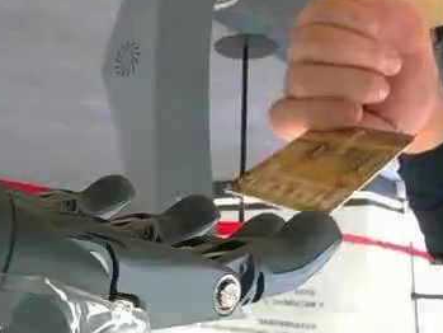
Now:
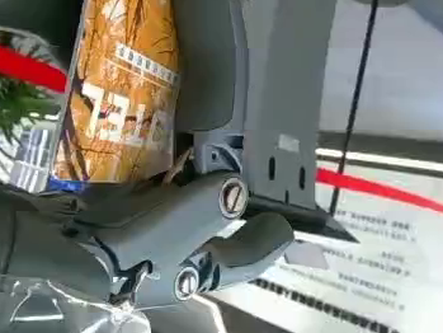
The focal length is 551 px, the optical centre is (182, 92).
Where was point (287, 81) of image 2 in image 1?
[176, 146]
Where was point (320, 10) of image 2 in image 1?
[196, 75]
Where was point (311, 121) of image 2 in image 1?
[204, 179]
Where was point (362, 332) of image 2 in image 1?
out of view
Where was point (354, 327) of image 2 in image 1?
out of view
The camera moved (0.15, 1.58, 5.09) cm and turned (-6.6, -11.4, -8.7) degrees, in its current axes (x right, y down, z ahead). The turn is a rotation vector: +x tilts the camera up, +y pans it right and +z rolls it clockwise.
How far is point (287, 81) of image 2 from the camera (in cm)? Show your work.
Match in image 1: (176, 146)
Lens distortion: small
Corrected for the turn = (176, 146) rotated by (6.6, 11.4, 8.7) degrees = (283, 90)
Shift in y = 90 - 81 = 9 px, too small to triangulate
Depth ~ 118.1 cm
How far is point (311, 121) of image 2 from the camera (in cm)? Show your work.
Match in image 1: (204, 179)
Lens distortion: small
Corrected for the turn = (204, 179) rotated by (6.6, 11.4, 8.7) degrees = (306, 127)
Shift in y = 127 - 121 = 6 px, too small to triangulate
Depth ~ 122.0 cm
